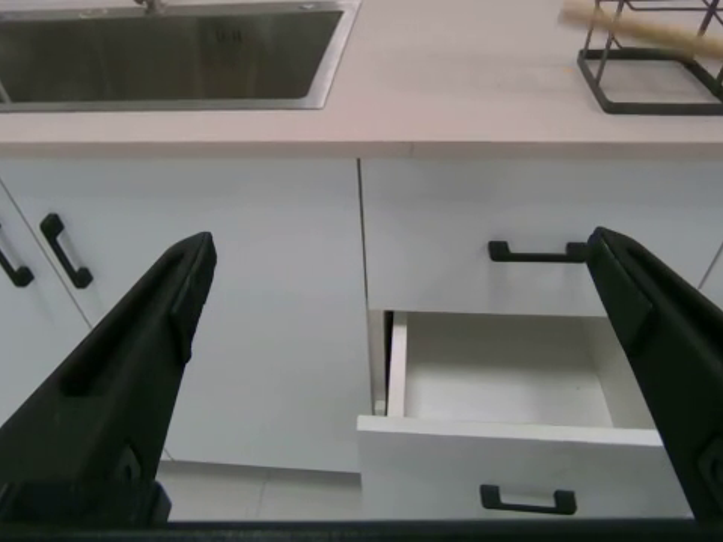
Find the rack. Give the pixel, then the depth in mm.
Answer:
[649, 83], 516 mm

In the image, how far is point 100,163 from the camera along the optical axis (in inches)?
20.01

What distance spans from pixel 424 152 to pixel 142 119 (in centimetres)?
28.9

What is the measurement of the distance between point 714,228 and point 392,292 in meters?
0.344

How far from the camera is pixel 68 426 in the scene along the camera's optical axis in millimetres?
74

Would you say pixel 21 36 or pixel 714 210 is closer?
pixel 714 210

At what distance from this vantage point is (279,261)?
576 millimetres

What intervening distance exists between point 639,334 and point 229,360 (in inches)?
26.08

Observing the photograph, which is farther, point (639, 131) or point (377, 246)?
point (377, 246)

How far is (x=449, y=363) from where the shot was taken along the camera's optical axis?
76.3cm

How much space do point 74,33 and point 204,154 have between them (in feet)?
1.969

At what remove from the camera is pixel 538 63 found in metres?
0.587

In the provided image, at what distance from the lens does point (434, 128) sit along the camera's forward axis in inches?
18.30

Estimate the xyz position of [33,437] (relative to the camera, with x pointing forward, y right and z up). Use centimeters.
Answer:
(7.3, -4.8, -2.4)

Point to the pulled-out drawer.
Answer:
(514, 431)

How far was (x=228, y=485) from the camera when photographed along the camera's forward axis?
38.65 inches

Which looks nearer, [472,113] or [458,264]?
[472,113]

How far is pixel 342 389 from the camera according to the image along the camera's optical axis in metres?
0.730

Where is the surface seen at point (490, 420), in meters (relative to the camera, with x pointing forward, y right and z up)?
(0.692, 0.181, -0.211)
